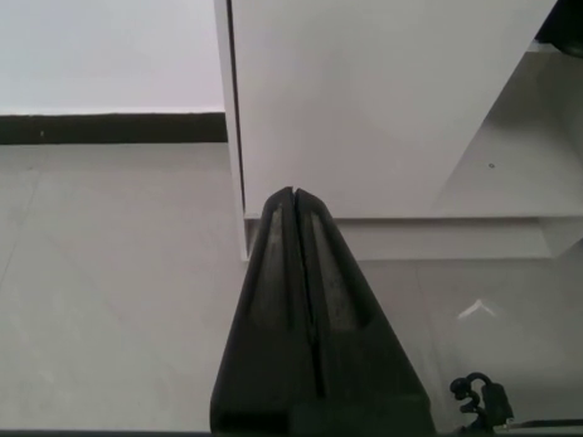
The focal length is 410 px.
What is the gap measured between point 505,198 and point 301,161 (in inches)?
10.77

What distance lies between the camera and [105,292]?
1.810ft

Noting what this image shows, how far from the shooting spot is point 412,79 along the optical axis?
33.7cm

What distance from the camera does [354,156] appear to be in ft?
1.34

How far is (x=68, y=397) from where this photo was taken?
478 mm

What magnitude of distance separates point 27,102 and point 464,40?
0.62 m

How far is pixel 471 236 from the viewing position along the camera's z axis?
2.057ft

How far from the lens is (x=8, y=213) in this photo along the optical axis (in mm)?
604

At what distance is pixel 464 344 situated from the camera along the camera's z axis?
0.56 metres

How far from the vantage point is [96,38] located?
1.766 feet

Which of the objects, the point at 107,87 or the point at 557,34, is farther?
the point at 107,87

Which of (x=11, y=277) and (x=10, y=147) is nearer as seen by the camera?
(x=11, y=277)

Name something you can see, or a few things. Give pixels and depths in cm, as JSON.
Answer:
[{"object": "base plinth", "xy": [413, 234], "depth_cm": 62.1}, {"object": "floor", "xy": [48, 278], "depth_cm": 55.4}]

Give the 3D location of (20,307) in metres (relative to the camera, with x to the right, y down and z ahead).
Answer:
(-0.369, 0.122, 0.530)

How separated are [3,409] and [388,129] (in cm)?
53.9

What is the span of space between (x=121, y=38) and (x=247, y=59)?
33.2cm

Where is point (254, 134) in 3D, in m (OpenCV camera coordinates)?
(-0.034, -0.076, 0.373)

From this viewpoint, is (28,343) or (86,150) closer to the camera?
(28,343)
